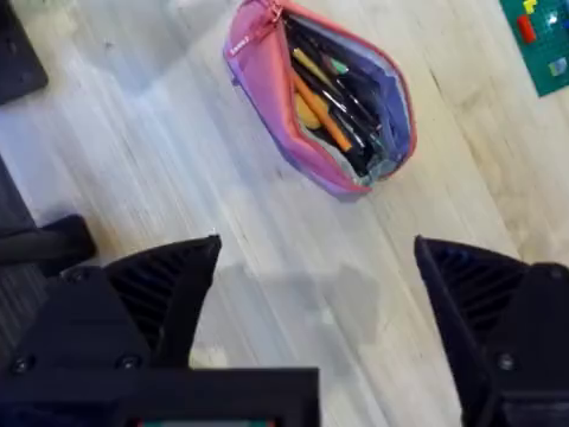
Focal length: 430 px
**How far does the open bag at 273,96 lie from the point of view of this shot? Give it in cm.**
approximately 39.4 centimetres

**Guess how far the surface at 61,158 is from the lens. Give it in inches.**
approximately 17.5 inches

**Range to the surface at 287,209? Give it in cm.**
approximately 46.6 centimetres

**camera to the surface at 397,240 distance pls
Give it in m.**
approximately 0.477 metres

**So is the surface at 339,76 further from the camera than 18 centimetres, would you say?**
yes

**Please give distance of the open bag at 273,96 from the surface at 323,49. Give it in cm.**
approximately 7.3 centimetres

